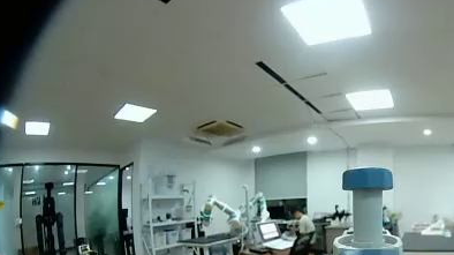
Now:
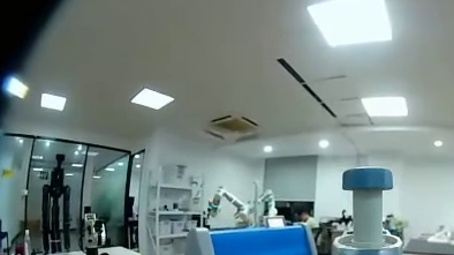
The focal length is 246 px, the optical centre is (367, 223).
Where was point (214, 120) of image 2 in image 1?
[199, 127]
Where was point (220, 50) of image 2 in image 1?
[197, 59]
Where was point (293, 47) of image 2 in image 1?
[271, 50]
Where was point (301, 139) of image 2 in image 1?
[288, 137]
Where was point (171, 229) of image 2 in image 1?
[166, 239]
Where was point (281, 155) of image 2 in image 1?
[270, 154]
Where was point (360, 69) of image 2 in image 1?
[341, 65]
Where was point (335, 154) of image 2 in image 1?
[324, 149]
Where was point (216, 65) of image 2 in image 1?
[194, 74]
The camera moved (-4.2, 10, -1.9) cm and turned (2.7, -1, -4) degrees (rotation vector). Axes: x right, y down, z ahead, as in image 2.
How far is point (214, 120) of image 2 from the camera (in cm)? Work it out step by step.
Same point in image 1: (199, 127)
Lens distortion: too large to triangulate
Depth by eye ≈ 337.5 cm
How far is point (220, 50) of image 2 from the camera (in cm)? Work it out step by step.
Same point in image 1: (197, 59)
Lens distortion: too large to triangulate
Depth by eye ≈ 161.7 cm
